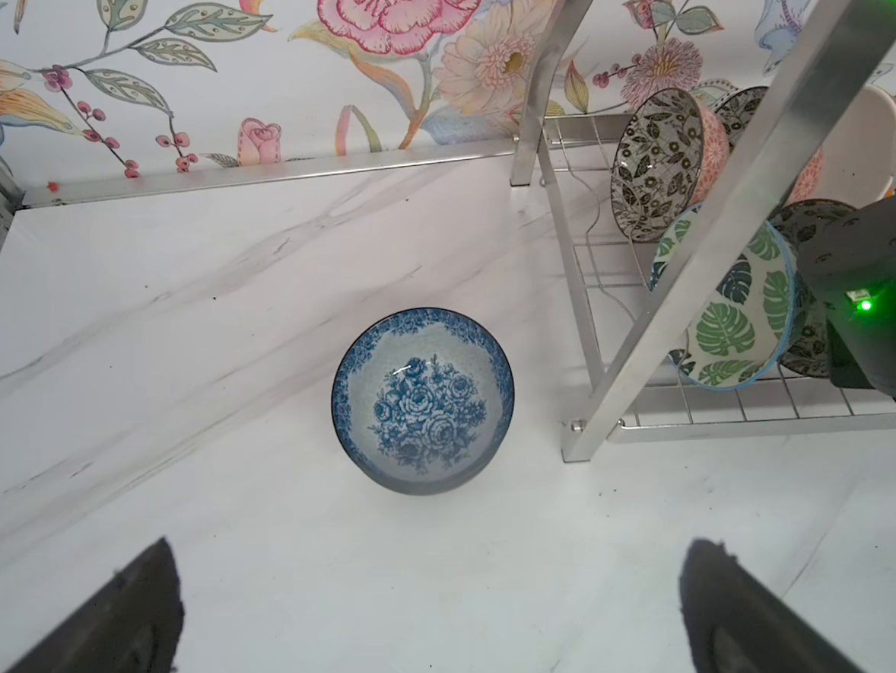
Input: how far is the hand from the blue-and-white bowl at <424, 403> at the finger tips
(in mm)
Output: Distance is 278 mm.
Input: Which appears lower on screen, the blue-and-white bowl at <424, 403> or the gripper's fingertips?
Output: In the camera image, the gripper's fingertips appear lower than the blue-and-white bowl at <424, 403>.
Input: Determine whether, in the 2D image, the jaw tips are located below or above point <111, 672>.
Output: In the 2D image, the jaw tips are above point <111, 672>.
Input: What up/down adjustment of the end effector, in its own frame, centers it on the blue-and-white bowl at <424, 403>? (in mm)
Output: The gripper should go 153 mm down.
